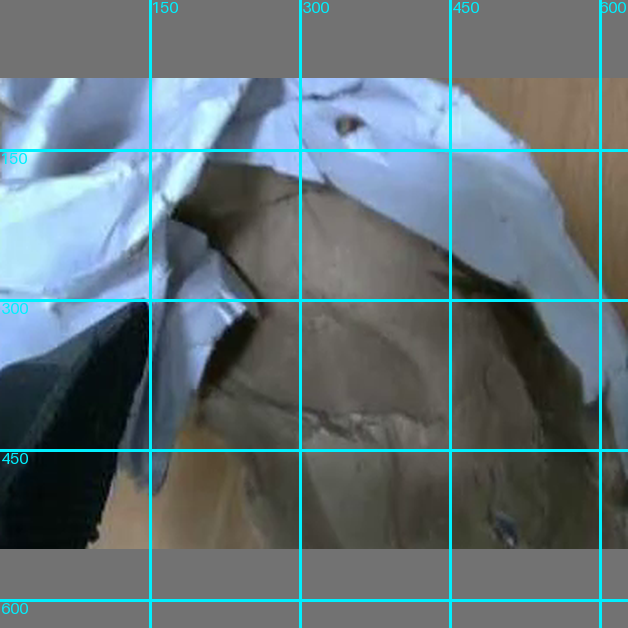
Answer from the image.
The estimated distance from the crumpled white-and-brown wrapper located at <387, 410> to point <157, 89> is 8.3 cm.
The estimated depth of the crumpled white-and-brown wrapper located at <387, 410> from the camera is 12.6 cm.
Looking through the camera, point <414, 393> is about 12.5 cm away.
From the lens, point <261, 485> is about 13.3 cm away.
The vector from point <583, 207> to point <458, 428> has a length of 7.3 cm.
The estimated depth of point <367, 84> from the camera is 13.7 cm.
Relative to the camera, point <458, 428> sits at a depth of 12.1 cm.
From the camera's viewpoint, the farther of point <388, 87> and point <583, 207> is point <583, 207>.
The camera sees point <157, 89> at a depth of 14.3 cm.
